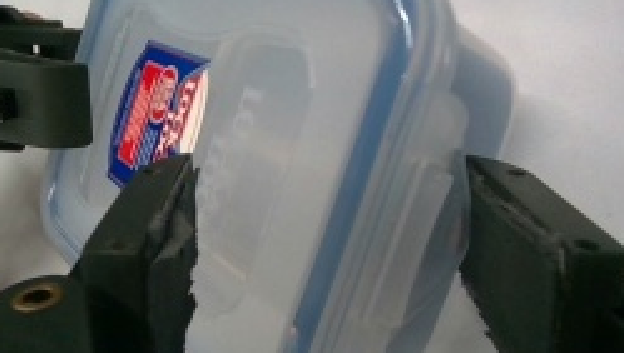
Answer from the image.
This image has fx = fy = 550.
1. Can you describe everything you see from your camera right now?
I see a clear, bluish plastic box with a lid, with a red, white and blue sticker on it. Dark gripper fingers reach in from the left and right sides of the view, and the background is a plain pale surface.
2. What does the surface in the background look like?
A plain white or light grey surface
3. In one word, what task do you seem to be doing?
Grasping
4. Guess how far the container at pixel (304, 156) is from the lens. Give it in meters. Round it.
around 0.09 m
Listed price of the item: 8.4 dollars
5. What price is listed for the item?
8.4 dollars
